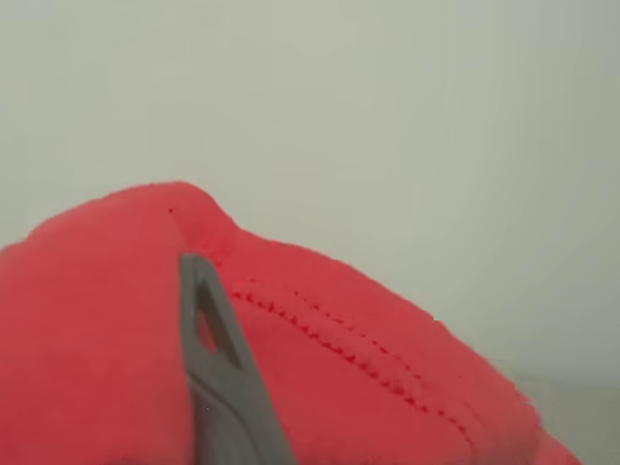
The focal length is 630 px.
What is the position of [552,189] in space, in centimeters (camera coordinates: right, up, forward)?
(25.6, 4.5, 72.1)

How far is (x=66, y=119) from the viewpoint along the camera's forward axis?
604 mm

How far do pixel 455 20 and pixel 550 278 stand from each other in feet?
1.026

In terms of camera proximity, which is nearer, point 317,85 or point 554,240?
point 317,85

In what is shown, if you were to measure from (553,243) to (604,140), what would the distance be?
12.1cm

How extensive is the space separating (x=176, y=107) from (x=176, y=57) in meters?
0.048

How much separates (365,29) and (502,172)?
0.215 metres

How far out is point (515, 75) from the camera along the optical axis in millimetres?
672

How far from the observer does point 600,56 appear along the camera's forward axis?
68.0 centimetres

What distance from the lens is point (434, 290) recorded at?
2.428 feet

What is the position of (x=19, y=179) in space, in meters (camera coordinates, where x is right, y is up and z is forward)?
(-0.307, 0.058, 0.614)

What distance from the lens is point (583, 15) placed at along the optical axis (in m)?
0.663

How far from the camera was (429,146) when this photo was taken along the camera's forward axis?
0.683 m

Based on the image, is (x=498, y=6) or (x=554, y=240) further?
(x=554, y=240)

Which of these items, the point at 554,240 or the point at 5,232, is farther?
the point at 554,240

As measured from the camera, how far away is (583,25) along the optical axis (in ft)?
2.188

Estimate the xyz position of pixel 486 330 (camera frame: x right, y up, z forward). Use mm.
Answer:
(203, -116, 768)

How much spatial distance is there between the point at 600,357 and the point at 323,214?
1.289 feet

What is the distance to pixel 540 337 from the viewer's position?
2.571 ft

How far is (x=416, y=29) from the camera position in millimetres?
640

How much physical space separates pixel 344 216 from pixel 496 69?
0.209 m
